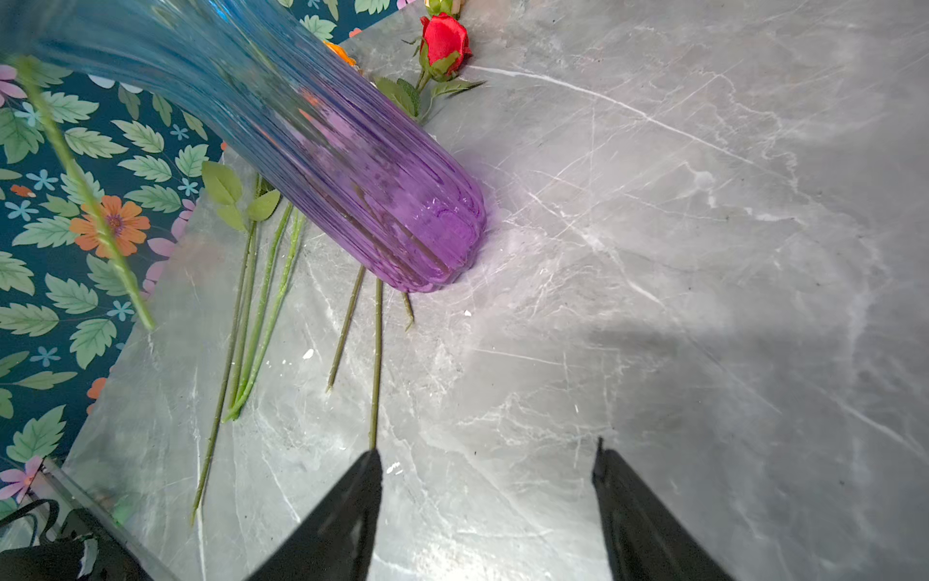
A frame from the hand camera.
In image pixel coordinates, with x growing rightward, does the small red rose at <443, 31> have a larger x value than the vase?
yes

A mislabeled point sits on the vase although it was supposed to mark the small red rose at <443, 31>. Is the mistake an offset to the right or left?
left

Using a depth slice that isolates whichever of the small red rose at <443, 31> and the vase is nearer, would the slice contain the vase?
yes

